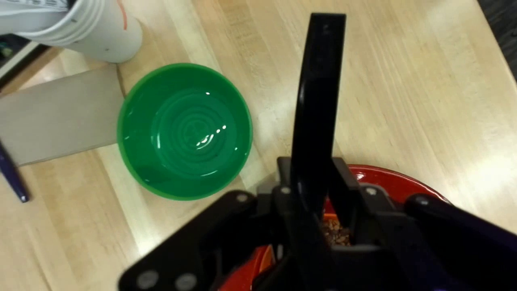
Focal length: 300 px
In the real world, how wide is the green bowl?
11.9 cm
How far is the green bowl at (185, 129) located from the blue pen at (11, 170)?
19.7 cm
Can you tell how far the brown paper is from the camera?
32.0 cm
